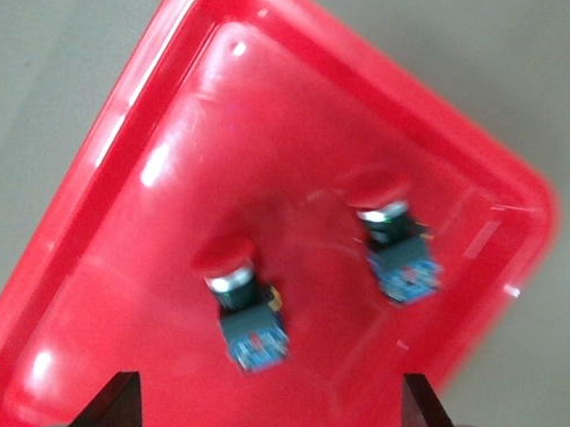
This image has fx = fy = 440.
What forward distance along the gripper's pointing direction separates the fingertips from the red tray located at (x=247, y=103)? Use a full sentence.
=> Projected onto the approach axis, the distance from the fingertips to the red tray located at (x=247, y=103) comes to 0.102 m.
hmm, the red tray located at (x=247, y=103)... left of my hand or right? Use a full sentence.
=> To center on the red tray located at (x=247, y=103), the arm must translate left.
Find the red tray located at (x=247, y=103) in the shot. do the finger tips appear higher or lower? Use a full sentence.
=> In the shot, the finger tips appear lower than the red tray located at (x=247, y=103).
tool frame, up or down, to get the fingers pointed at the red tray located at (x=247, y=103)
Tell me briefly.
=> Move up.
